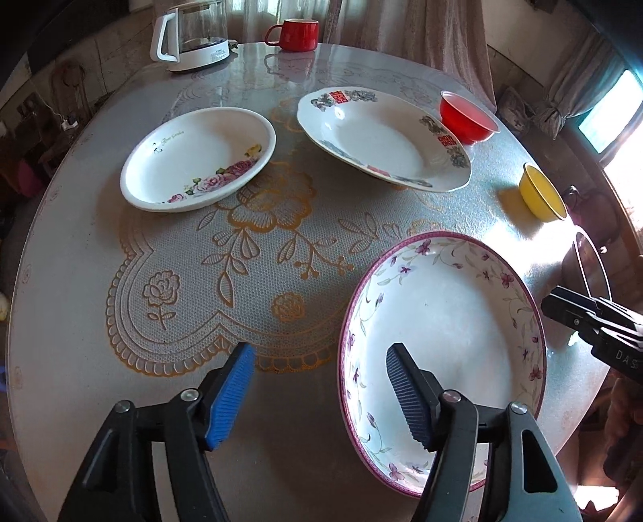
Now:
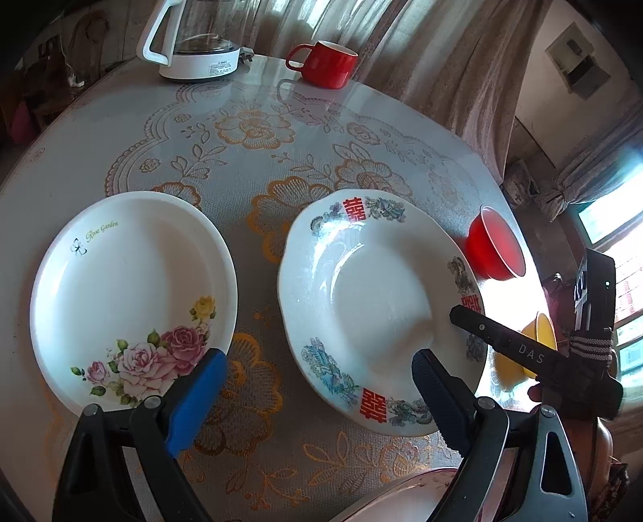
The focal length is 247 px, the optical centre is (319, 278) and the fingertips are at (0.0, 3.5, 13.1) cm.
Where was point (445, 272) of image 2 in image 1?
[419, 126]
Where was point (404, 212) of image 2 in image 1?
[375, 96]
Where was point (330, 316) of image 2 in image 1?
[339, 144]
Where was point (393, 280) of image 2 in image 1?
[380, 133]
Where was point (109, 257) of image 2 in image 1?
[182, 149]
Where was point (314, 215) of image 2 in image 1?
[311, 98]
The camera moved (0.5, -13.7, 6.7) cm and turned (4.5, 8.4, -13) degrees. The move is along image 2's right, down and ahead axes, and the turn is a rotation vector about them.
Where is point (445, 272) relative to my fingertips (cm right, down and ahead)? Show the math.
In image 1: (419, 126)
Lens distortion: too large to triangulate
Depth ~ 21.6 cm
Right of the camera ~ 12.1 cm
Down from the camera ~ -0.6 cm
From the fingertips = (right, down, depth) - fingertips = (12.1, -0.6, 21.6) - (0.0, 3.5, 13.1) = (12.1, -4.1, 8.5) cm
If I closed now, would that point be between the fingertips? no
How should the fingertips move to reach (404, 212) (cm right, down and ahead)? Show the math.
In image 1: (375, 96)
Lens distortion: too large to triangulate
Depth ~ 21.2 cm
Right of the camera ~ 7.8 cm
Down from the camera ~ -6.1 cm
From the fingertips = (right, down, depth) - fingertips = (7.8, -6.1, 21.2) - (0.0, 3.5, 13.1) = (7.8, -9.6, 8.1) cm
If I closed now, would that point be between the fingertips? no
